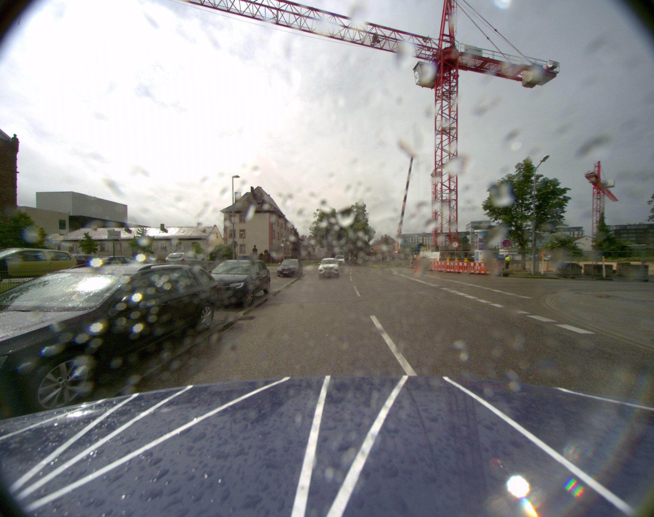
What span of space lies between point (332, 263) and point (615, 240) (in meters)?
52.9

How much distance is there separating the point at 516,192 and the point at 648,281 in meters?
10.1

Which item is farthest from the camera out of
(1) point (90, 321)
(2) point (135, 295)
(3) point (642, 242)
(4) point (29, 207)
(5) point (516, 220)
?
(4) point (29, 207)

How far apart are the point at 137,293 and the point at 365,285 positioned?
1018 centimetres

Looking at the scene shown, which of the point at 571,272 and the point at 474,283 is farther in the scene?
the point at 571,272

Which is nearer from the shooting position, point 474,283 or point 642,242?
point 474,283

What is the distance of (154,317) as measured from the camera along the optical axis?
3.56 meters

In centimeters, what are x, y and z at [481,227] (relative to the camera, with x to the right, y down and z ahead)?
(1326, -290, 1993)

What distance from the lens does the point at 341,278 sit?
55.5 ft

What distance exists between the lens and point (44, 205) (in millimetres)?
69822

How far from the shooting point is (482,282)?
14.7 metres

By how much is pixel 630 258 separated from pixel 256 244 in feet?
212

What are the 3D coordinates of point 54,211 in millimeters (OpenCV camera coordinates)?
(-69922, -12531, 58703)

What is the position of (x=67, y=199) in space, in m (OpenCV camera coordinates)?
(-78.67, -18.56, 69.44)

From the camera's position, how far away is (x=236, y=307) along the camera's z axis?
23.6 feet

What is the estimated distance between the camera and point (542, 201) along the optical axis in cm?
1822

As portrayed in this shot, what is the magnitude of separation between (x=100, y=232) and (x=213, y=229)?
27.7 meters

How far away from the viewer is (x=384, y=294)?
985cm

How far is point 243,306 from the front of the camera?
295 inches

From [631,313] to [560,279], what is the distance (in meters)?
13.4

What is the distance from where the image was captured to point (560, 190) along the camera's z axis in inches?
671

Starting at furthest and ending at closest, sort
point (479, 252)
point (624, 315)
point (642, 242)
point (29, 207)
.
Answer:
point (29, 207) → point (642, 242) → point (479, 252) → point (624, 315)

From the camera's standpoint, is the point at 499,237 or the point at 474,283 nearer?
the point at 474,283
